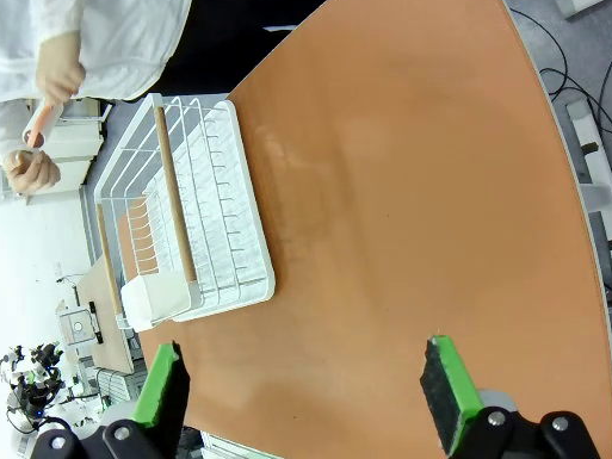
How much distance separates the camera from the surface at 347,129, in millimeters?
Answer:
Approx. 486 millimeters
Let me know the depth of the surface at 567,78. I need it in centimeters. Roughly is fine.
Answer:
Approx. 102 centimeters
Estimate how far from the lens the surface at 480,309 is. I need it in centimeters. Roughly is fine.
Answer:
Approx. 38 centimeters
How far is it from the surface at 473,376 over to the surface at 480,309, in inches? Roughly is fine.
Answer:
Approx. 3 inches
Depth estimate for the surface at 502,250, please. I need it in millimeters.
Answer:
Approx. 356 millimeters
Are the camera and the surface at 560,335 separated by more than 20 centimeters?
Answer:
Yes
